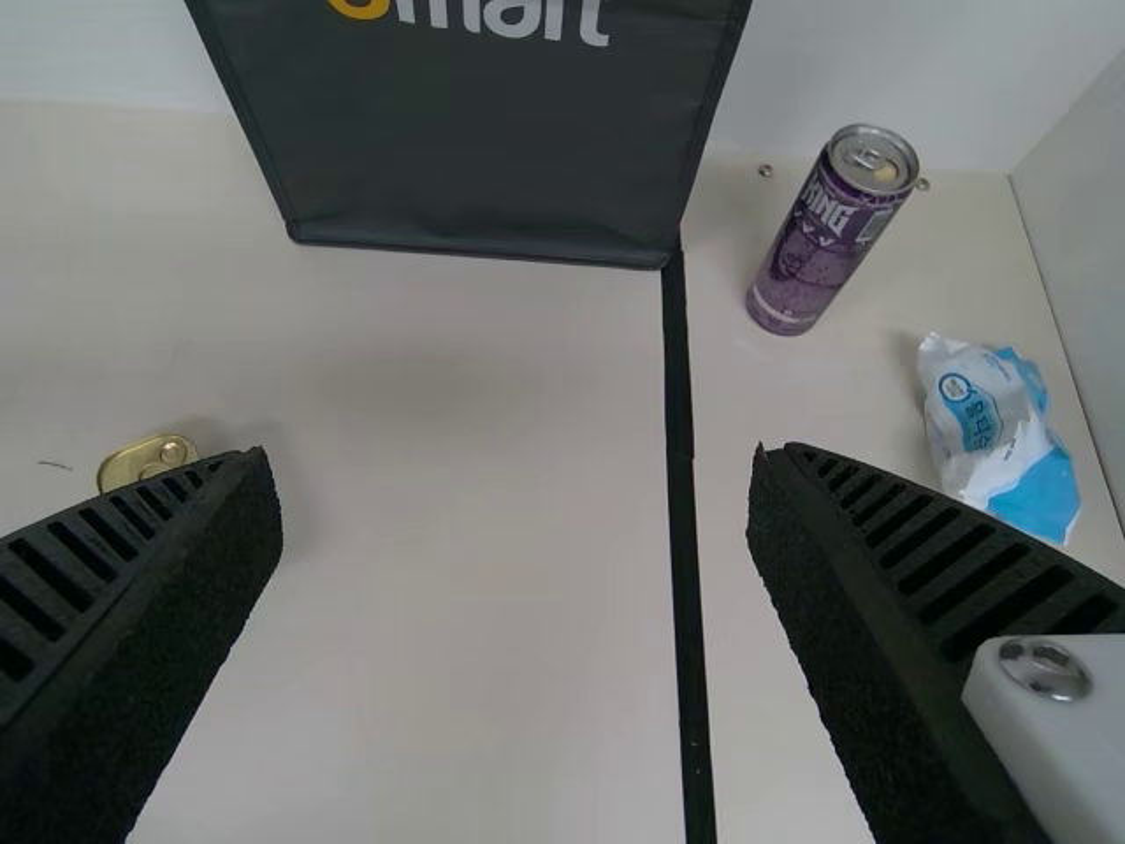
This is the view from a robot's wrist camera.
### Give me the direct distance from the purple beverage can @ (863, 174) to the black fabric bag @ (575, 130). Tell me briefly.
About 17.4 centimeters apart.

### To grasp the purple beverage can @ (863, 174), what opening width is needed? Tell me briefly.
Probably around 5.4 centimeters.

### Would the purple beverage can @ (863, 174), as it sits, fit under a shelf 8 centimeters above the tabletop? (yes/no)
No

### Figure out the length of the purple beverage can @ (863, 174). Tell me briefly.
Maybe 15.2 centimeters.

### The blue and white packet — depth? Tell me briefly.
Estimated at 43.3 centimeters.

